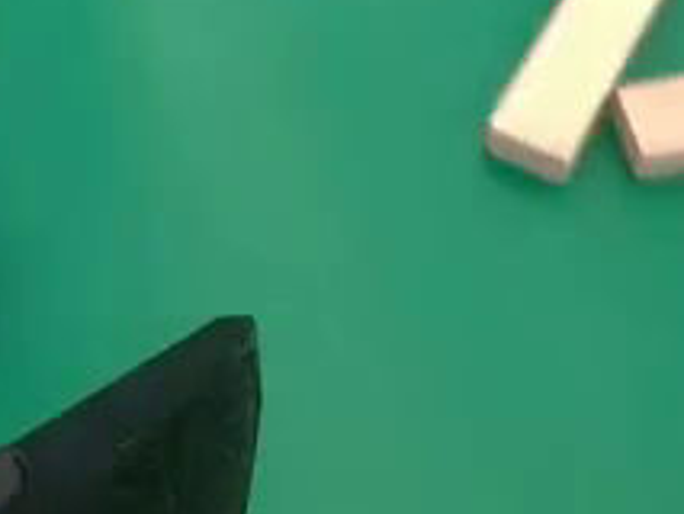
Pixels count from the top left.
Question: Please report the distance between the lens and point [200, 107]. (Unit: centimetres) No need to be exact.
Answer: 36 centimetres.

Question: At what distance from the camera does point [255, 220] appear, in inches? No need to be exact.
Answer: 13 inches.

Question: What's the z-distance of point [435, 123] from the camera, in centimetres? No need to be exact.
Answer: 35 centimetres.

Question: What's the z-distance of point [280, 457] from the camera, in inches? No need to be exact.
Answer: 12 inches.

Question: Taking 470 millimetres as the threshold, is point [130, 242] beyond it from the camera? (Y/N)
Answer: N.

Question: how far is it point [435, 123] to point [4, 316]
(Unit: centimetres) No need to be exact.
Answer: 15 centimetres.

